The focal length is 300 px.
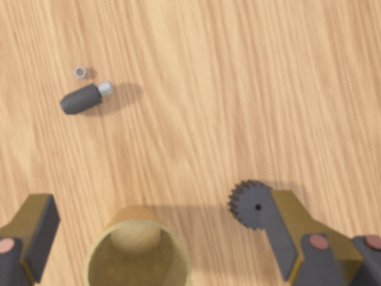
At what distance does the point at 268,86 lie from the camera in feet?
0.971

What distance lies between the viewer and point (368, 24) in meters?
0.312

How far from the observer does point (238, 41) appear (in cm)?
28.7

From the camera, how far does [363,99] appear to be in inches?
12.45

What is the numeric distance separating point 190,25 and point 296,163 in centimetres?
16.6

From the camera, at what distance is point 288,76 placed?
299 mm

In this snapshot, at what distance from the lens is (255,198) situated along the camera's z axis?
0.278 metres

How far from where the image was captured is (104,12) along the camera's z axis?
260 millimetres

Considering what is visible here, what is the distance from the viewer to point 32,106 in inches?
9.95

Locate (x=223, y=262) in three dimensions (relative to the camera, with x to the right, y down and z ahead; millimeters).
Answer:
(30, 114, 298)

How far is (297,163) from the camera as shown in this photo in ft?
1.007

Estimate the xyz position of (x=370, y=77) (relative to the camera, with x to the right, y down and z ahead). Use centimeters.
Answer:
(17.2, -6.4, 31.6)

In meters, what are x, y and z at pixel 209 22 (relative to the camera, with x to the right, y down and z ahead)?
(0.016, -0.112, 0.280)

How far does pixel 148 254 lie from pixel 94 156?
104 mm
